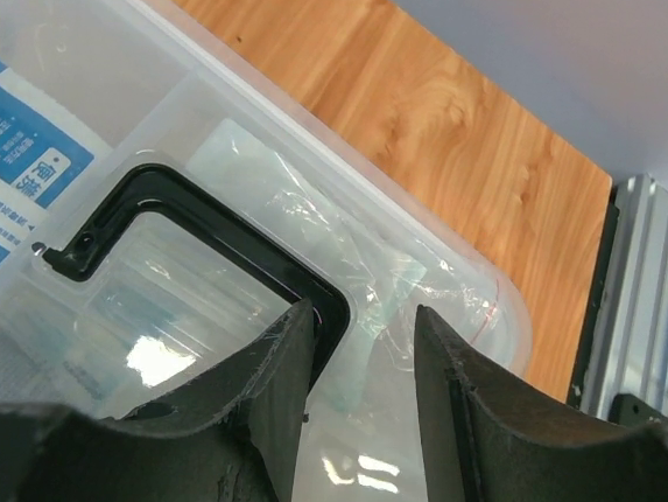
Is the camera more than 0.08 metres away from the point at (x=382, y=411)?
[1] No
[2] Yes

2

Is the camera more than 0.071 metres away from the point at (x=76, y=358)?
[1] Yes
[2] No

1

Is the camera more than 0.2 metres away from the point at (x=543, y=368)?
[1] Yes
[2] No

1

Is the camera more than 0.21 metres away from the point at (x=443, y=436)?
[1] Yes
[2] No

2

